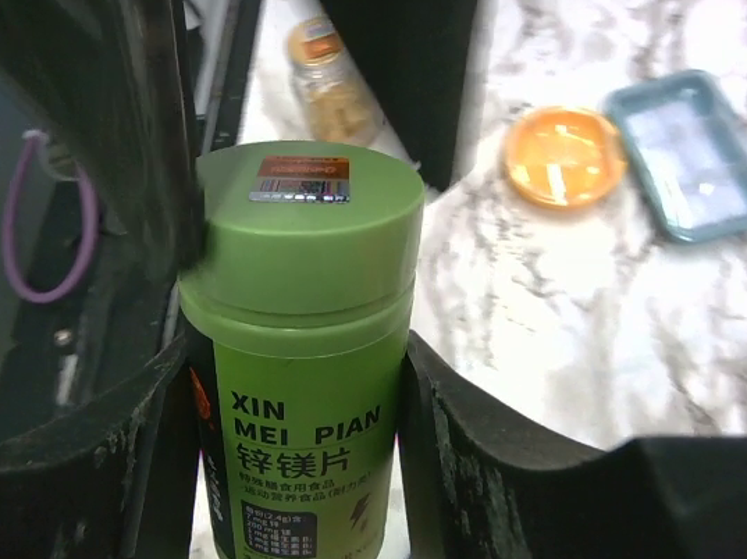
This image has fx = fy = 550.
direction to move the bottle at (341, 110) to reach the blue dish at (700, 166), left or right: right
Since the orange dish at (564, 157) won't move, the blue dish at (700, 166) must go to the left in the image to meet it.
